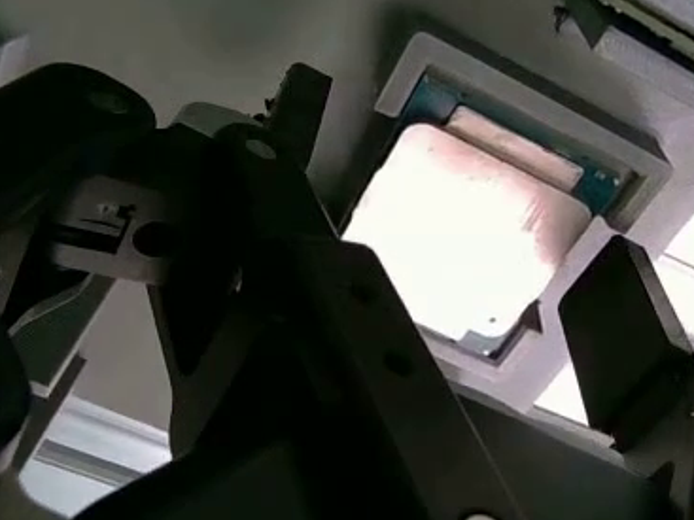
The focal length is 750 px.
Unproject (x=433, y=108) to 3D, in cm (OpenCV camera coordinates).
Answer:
(1.7, -2.9, 14.0)

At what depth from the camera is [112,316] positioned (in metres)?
0.191

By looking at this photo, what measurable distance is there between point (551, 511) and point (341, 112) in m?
0.098

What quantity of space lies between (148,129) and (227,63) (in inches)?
1.84

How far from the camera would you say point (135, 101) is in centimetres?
11.0

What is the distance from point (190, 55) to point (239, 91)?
0.039ft

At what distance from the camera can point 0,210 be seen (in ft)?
0.278

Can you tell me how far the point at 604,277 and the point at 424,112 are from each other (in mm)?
48

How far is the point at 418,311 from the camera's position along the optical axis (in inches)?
6.42

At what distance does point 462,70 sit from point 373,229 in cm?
3.7

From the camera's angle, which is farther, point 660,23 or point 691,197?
point 691,197

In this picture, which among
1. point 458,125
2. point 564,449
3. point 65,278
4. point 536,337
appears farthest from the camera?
point 536,337

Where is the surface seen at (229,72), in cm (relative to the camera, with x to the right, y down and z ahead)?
(-2.4, -3.8, 15.3)

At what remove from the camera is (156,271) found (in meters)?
0.118

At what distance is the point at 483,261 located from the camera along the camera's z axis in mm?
154

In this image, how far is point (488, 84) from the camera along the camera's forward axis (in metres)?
0.137

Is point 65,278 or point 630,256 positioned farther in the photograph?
point 630,256

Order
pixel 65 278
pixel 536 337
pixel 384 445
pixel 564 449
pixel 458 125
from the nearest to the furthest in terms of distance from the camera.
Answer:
pixel 384 445 < pixel 564 449 < pixel 65 278 < pixel 458 125 < pixel 536 337

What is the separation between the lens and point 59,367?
0.515 ft

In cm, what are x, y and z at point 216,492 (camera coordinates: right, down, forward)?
(-1.2, 2.1, 6.9)

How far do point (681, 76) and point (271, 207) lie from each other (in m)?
0.072

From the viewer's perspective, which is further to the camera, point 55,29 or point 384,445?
point 55,29

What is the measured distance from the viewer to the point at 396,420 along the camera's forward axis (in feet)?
0.241
